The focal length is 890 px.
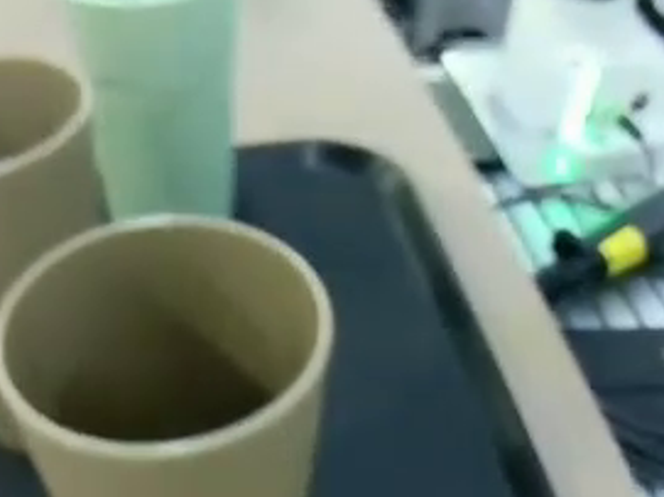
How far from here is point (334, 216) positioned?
1.680ft

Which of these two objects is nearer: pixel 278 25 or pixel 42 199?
pixel 42 199

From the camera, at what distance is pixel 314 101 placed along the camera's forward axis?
24.02 inches

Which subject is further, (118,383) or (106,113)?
(106,113)

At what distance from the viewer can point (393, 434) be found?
0.395 metres

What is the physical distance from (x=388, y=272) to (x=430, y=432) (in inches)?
4.24

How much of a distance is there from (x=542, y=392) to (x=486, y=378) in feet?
0.099

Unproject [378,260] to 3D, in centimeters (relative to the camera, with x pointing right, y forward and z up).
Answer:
(2.5, 48.6, -0.6)

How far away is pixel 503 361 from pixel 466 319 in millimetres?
27

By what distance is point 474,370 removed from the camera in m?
0.418

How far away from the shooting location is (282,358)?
0.867ft

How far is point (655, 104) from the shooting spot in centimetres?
82.1

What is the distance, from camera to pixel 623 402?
588 millimetres

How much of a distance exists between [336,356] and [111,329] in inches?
7.09

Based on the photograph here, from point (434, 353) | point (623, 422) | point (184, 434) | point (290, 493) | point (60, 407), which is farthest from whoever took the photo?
point (623, 422)

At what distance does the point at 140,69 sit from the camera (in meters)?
0.392

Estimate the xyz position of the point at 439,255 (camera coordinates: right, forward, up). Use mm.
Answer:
(56, 466, -3)

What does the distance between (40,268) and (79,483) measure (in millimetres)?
65

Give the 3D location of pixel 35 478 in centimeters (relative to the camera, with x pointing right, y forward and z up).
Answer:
(-12.9, 36.6, -9.9)

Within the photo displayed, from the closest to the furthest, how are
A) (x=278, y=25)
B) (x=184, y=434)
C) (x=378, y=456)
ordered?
(x=184, y=434) → (x=378, y=456) → (x=278, y=25)

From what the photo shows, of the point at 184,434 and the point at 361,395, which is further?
the point at 361,395

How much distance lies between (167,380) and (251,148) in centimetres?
27.9

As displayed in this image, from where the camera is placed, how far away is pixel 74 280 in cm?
24.7
